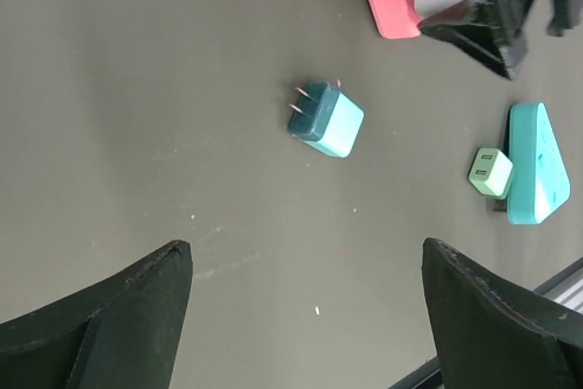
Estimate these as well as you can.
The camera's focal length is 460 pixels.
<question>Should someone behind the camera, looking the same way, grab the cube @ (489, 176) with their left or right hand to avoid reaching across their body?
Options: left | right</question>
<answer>right</answer>
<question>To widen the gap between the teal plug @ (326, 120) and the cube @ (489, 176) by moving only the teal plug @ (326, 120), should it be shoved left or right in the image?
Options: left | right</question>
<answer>left</answer>
